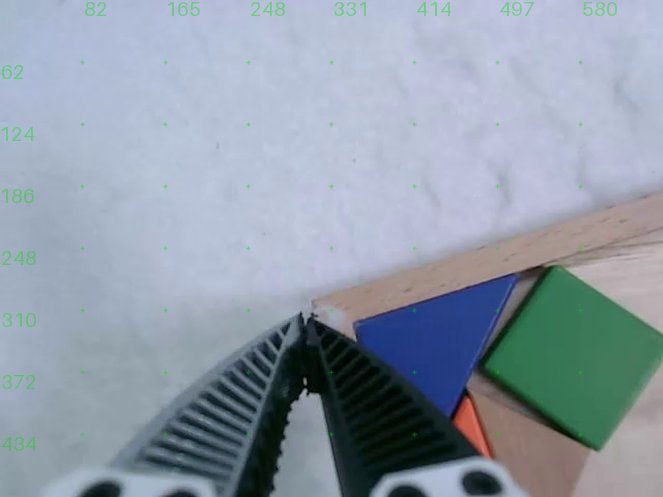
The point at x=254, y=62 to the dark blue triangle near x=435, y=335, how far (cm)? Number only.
10.6
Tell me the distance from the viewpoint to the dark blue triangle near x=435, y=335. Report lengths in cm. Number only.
12.9
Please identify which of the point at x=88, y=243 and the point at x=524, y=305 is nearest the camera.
point at x=524, y=305
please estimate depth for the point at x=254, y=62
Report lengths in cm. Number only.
15.8
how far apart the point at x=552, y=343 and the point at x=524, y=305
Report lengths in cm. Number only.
1.2
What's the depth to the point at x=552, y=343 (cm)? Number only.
12.5
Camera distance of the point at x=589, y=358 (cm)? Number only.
12.3
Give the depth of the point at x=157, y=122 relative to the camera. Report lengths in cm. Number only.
15.8
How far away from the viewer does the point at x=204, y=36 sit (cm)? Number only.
16.1
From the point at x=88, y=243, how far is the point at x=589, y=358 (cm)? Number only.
15.3
